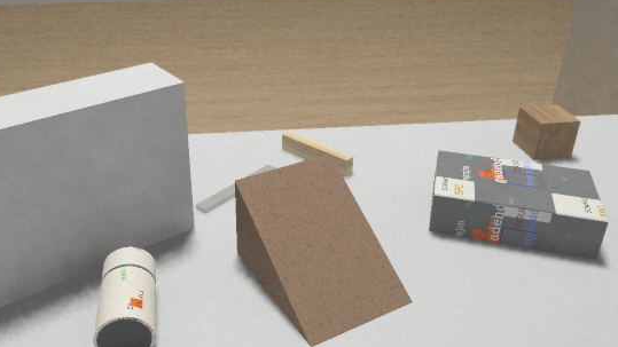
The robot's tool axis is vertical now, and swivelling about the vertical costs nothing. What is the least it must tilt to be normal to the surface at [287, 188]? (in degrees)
32°
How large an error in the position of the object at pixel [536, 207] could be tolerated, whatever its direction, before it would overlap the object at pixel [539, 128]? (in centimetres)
6.8cm
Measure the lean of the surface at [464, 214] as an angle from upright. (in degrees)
0°
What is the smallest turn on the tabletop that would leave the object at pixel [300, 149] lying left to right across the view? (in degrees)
39°
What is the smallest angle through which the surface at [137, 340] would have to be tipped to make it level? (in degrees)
90°
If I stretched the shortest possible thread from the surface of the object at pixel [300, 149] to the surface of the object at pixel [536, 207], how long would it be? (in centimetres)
6.9cm
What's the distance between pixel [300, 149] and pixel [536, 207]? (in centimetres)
20.4cm
